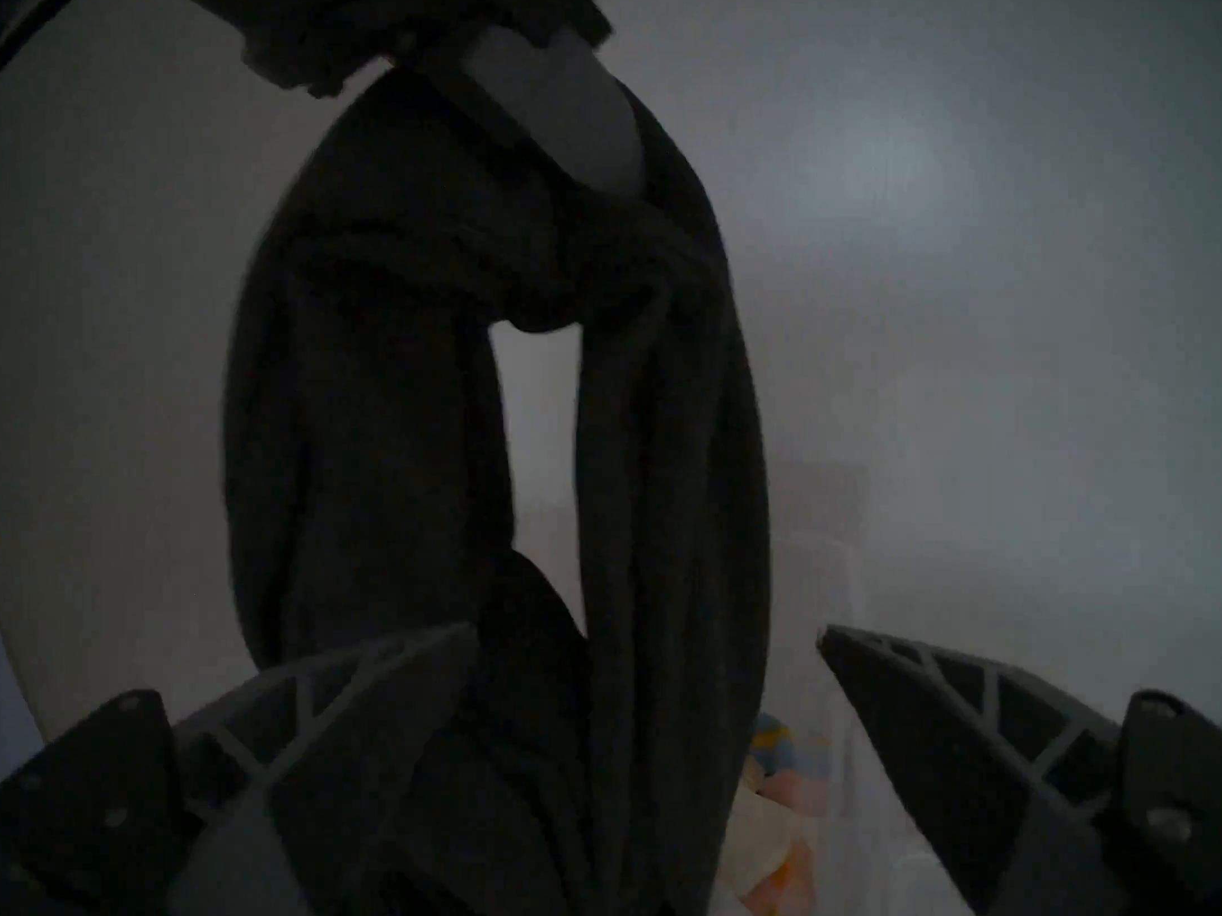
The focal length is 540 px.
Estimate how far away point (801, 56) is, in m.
0.470
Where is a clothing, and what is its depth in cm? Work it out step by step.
Position in the image: (567, 808)
Opposite edges: (231, 558), (766, 508)
Size in pixels = √((766 − 231)² + (558 − 508)²) = 537 px
Real size ≈ 14.1 cm
Depth = focal length × real size ÷ size in pixels = 540 × 14.1 ÷ 537 = 14.2 cm
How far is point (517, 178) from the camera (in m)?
0.125
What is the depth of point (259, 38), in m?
0.082
